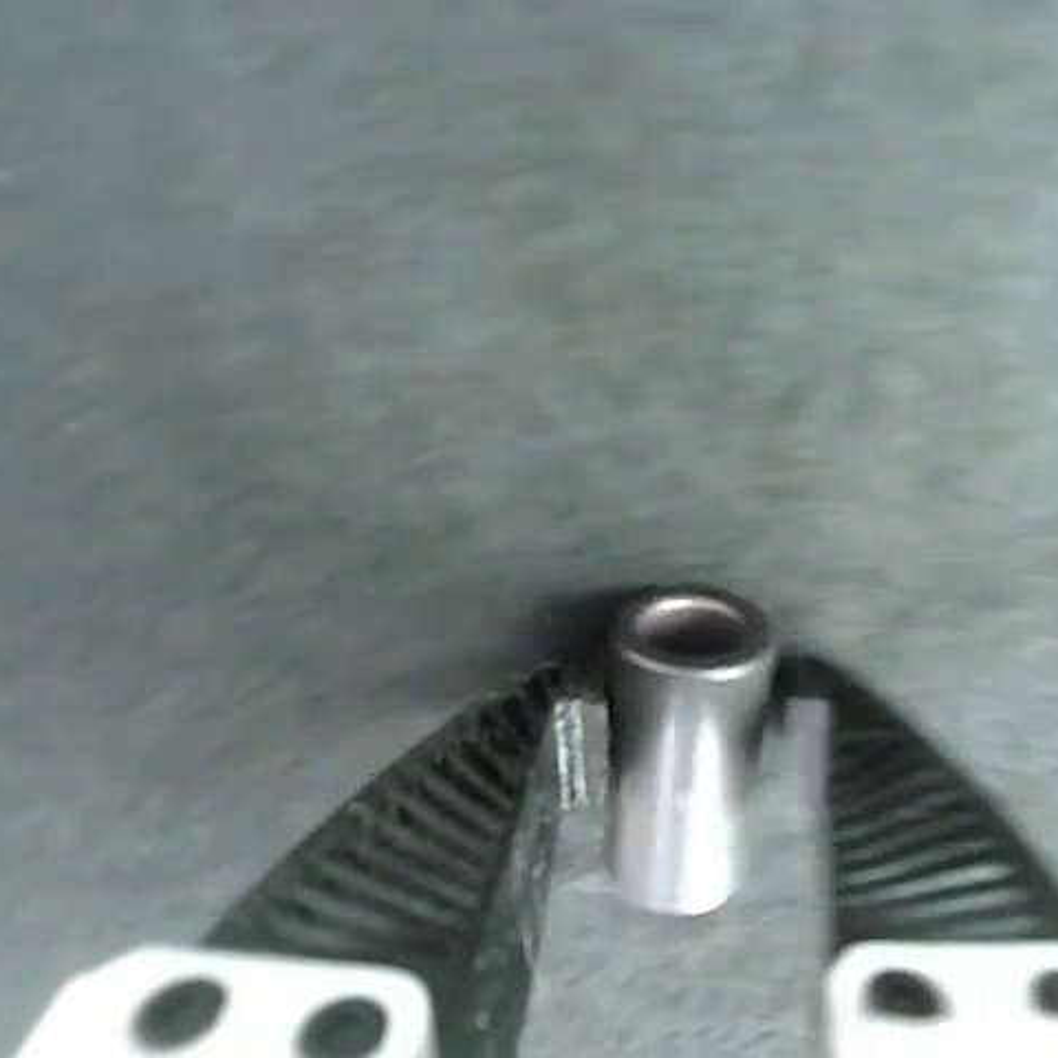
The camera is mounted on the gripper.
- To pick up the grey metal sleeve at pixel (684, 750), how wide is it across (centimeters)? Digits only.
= 1.8
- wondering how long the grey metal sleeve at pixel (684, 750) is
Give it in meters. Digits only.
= 0.042
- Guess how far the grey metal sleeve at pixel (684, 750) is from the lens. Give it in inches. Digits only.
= 4.6
